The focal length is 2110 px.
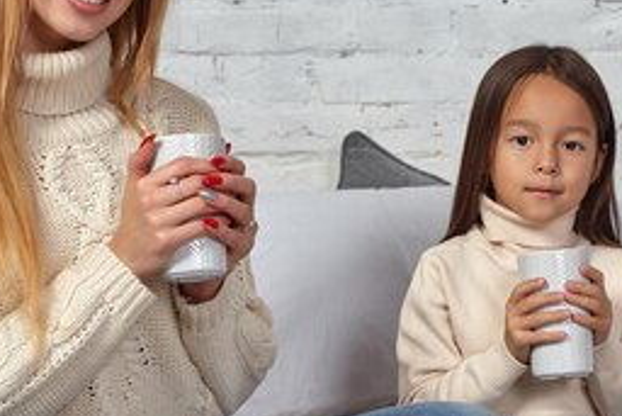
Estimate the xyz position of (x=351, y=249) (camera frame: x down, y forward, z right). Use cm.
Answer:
(5, 252, 5)

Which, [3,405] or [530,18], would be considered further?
[530,18]

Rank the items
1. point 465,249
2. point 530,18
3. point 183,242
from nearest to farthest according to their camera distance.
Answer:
point 183,242 < point 465,249 < point 530,18

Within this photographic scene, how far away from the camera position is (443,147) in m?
2.93

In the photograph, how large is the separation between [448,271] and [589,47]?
0.69 m

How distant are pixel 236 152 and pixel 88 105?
0.99 m

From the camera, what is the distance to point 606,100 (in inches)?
92.0

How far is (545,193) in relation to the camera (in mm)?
2268

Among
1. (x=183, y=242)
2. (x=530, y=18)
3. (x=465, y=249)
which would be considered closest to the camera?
(x=183, y=242)

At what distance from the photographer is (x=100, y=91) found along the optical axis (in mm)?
2035

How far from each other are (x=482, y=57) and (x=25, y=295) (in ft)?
3.94

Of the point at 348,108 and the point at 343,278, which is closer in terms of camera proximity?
the point at 343,278

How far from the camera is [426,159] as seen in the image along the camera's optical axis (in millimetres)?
2937

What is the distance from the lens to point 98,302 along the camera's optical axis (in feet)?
5.88

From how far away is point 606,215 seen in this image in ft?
7.85

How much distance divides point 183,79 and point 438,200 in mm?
532

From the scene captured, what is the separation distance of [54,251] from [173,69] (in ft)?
3.53

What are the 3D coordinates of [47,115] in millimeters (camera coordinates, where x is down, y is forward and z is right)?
(-86, 1992, -245)

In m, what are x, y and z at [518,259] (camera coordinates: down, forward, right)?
(0.05, 2.03, 0.20)

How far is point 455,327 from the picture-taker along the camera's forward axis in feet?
7.45

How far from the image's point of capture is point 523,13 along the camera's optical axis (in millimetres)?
2898

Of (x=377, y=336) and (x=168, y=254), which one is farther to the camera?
(x=377, y=336)

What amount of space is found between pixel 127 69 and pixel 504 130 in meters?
0.46
